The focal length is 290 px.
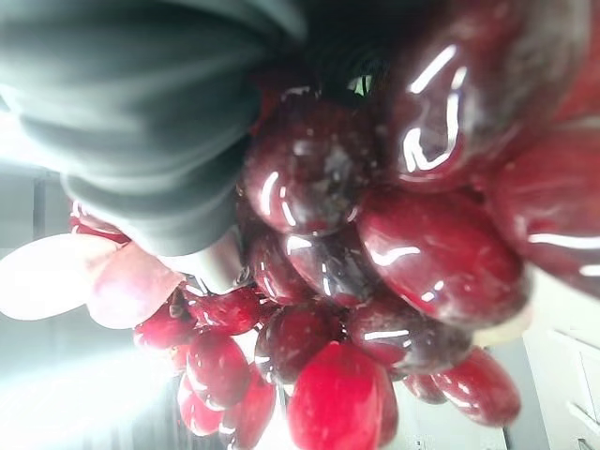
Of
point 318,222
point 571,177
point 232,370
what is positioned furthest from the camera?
point 232,370

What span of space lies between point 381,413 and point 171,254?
0.230ft

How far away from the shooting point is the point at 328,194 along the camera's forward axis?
0.202 feet

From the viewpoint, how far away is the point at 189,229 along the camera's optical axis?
0.235 ft

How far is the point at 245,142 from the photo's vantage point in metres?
0.07

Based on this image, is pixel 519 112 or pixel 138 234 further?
pixel 138 234

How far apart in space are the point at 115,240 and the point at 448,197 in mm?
107

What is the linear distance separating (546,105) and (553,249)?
2.3cm

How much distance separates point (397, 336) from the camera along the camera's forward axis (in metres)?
0.07

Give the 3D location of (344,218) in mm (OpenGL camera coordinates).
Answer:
(13, 5, -65)

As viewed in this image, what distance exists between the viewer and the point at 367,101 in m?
0.06

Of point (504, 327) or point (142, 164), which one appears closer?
point (142, 164)

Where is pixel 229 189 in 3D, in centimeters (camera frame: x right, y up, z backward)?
(-1.3, 1.2, -7.0)

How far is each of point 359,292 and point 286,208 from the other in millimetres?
30

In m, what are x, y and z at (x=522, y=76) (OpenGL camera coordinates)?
(0.036, 0.025, -0.044)

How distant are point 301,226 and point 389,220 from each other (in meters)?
0.02

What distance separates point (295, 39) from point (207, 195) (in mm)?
35

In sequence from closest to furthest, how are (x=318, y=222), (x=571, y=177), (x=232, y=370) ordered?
(x=571, y=177) < (x=318, y=222) < (x=232, y=370)

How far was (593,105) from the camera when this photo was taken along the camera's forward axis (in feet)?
0.15

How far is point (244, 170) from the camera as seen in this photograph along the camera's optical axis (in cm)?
7.0

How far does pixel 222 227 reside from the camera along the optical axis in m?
0.08

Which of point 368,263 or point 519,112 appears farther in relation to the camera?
point 368,263

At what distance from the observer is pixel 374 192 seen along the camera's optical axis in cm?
6.6
